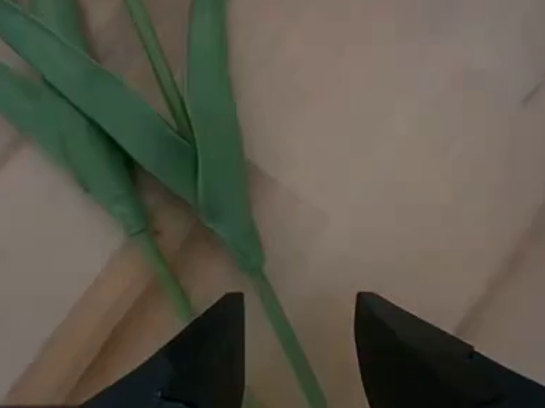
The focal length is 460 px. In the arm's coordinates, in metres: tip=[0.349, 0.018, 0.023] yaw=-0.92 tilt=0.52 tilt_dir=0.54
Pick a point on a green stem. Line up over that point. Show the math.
Green stem: pixel (310, 387)
Where the gripper would land: (291, 316)
Error right in the picture ~ 0.005 m
Error up in the picture ~ -0.019 m
Picture right, in the arm's axes = (cos(yaw), sin(yaw)) = (cos(-0.92), sin(-0.92)) = (0.606, -0.796)
Picture up, in the arm's axes = (-sin(yaw), cos(yaw)) = (0.796, 0.606)
Move = error right * picture right + error up * picture up = 0.005 * (0.606, -0.796) + (-0.019) * (0.796, 0.606) = (-0.012, -0.015) m
New position = tip + move = (0.349, 0.018) + (-0.012, -0.015) = (0.337, 0.003) m
Distance to move = sqrt((-0.012)**2 + (-0.015)**2) = 0.019 m
Lined up before moving (within 0.02 m)? 0.019 < 0.02, so yes
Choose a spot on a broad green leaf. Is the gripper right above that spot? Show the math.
Broad green leaf: pixel (94, 89)
Where the gripper would land: (291, 316)
Error right in the picture ~ -0.057 m
Error up in the picture ~ 0.064 m
Picture right, in the arm's axes = (cos(yaw), sin(yaw)) = (cos(-0.92), sin(-0.92)) = (0.606, -0.796)
Picture up, in the arm's axes = (-sin(yaw), cos(yaw)) = (0.796, 0.606)
Move = error right * picture right + error up * picture up = -0.057 * (0.606, -0.796) + 0.064 * (0.796, 0.606) = (0.016, 0.084) m
New position = tip + move = (0.349, 0.018) + (0.016, 0.084) = (0.365, 0.102) m
Distance to move = sqrt(0.016**2 + 0.084**2) = 0.086 m
Lined up (within 0.02 m)? 0.086 >= 0.02, so no
